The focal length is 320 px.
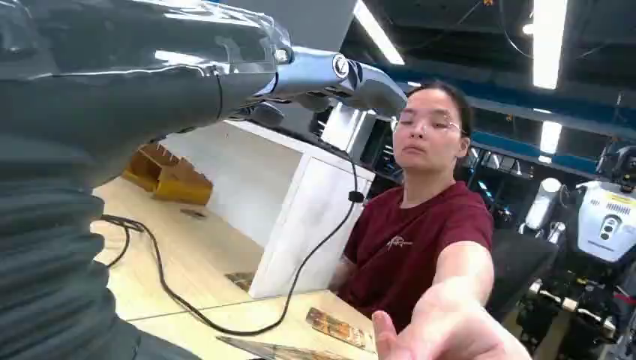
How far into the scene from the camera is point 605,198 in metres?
1.499

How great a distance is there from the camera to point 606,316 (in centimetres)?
150.4

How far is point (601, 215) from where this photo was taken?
1496 mm
